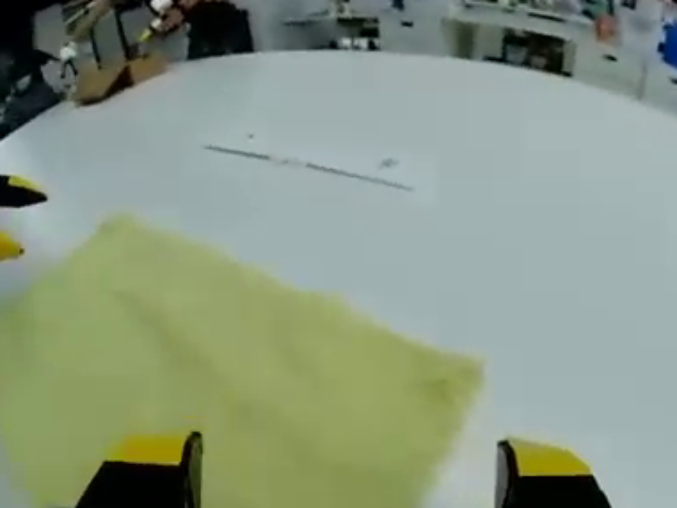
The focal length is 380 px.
**Question:** Give me the range from the camera to the surface at 624,372. [centimeters] No need to be exact.
**Answer:** 17 cm

**Question:** Give me the range from the camera to the surface at 613,398. [centimeters] No need to be exact.
**Answer:** 16 cm

**Question:** Give me the range from the camera to the surface at 606,359. [centimeters] No need to be exact.
**Answer:** 18 cm

**Question:** Give me the range from the camera to the surface at 134,121. [centimeters] No need to be exact.
**Answer:** 66 cm

**Question:** Give me the range from the camera to the surface at 654,299. [centimeters] No need to be exact.
**Answer:** 20 cm

**Question:** Give me the range from the camera to the surface at 299,246. [centimeters] No need to be exact.
**Answer:** 29 cm

**Question:** At what distance from the camera does the surface at 198,386 appear? [centimeters] No need to be exact.
**Answer:** 20 cm

**Question:** dist the surface at 299,246 to the surface at 624,372? [centimeters] No need to be exact.
**Answer:** 24 cm

